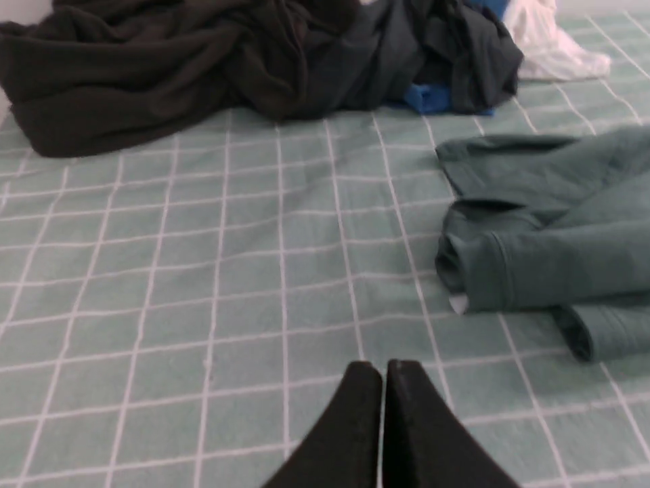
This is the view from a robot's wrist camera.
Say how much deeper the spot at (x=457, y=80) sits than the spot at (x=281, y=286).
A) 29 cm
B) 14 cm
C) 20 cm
B)
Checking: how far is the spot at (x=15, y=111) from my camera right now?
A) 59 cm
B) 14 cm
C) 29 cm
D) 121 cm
A)
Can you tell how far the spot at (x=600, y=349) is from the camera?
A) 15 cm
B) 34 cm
B)
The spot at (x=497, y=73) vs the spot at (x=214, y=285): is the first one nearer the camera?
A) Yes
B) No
B)
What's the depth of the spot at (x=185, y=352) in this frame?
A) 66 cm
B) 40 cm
B)
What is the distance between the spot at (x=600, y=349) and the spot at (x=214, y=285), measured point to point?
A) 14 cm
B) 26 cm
B)
